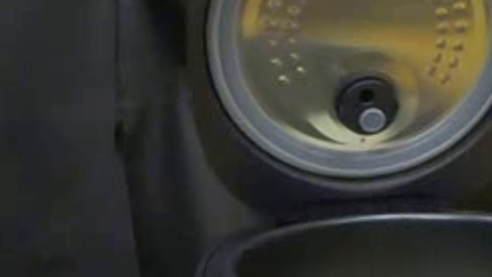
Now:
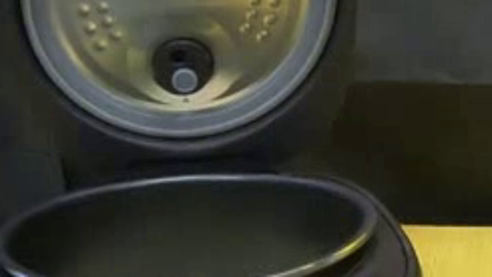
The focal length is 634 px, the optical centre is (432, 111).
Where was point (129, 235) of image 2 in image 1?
[321, 276]
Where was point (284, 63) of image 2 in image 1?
[460, 105]
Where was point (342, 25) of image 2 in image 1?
out of view
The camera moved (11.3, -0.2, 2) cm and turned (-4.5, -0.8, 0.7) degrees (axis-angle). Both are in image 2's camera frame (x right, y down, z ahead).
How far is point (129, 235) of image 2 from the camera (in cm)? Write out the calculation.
In image 1: (321, 276)
Lens distortion: too large to triangulate
Depth by eye ≈ 31.7 cm
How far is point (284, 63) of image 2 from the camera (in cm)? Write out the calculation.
In image 1: (460, 105)
Lens distortion: too large to triangulate
Depth by eye ≈ 37.5 cm
